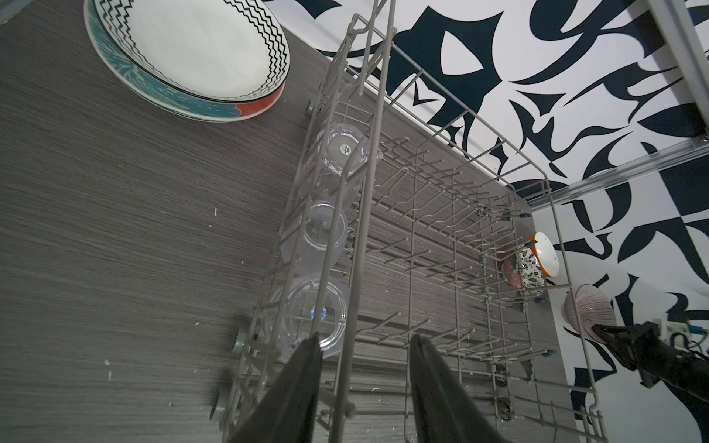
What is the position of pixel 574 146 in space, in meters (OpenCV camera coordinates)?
(0.584, -0.173, 0.678)

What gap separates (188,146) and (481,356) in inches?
22.70

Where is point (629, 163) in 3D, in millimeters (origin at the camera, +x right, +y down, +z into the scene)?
(757, -132, 697)

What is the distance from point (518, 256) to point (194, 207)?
2.268 feet

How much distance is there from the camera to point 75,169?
0.25m

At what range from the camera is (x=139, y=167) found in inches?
10.98

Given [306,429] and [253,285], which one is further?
[253,285]

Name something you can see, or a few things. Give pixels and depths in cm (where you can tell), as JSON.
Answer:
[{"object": "grey wire dish rack", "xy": [412, 246]}, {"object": "pinkish striped bowl", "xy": [587, 309], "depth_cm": 60.0}]

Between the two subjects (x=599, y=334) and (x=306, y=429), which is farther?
(x=599, y=334)

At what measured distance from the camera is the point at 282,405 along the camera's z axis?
65mm

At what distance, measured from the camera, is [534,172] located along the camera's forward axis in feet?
2.52

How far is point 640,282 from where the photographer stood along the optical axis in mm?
620

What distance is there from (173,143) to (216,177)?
6.1 centimetres

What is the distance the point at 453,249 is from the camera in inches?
21.15

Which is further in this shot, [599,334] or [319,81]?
[599,334]

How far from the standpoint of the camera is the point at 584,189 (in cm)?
77.2

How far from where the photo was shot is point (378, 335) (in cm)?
37.1

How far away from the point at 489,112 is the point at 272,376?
0.68 m
